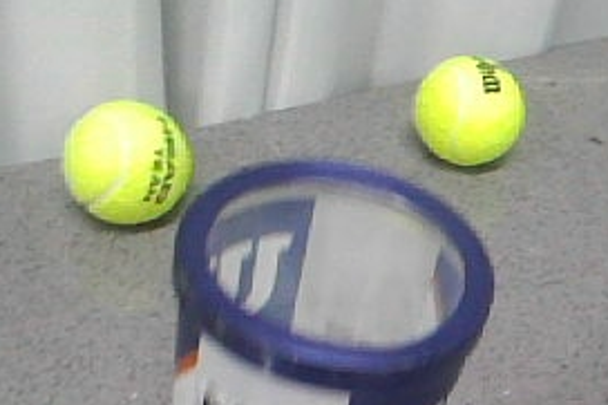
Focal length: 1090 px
How much jaw opening does the Wilson tennis ball seen at column 126, row 153 require?
=> 0.066 meters
